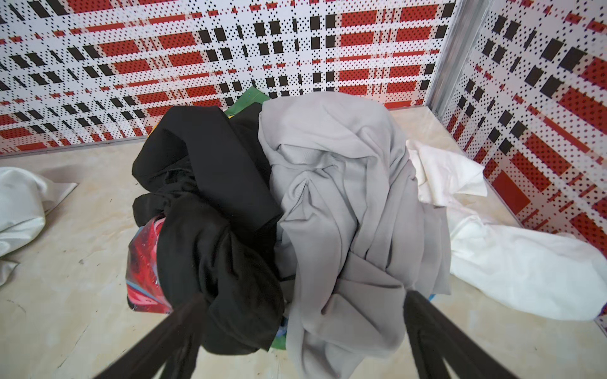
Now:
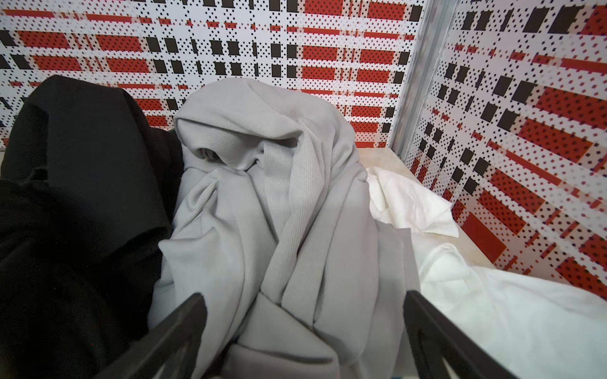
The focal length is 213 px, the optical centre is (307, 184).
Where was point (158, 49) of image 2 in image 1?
[209, 40]
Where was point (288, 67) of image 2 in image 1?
[327, 38]
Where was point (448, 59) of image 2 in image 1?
[498, 11]
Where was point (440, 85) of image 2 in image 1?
[486, 39]
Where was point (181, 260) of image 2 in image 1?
[297, 233]
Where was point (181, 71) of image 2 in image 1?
[230, 57]
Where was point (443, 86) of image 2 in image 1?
[489, 41]
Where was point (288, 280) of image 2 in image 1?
[370, 246]
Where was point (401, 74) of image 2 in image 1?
[444, 28]
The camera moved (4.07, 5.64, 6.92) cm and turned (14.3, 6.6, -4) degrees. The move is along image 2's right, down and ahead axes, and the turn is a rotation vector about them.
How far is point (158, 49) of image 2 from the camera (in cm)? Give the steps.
Same point in image 1: (209, 40)
Lens distortion: small, but non-square pixels can throw off triangulation
Estimated depth ≈ 38.9 cm
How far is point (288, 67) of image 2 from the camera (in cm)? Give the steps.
Same point in image 1: (327, 38)
Lens distortion: small, but non-square pixels can throw off triangulation
Estimated depth ≈ 42.7 cm
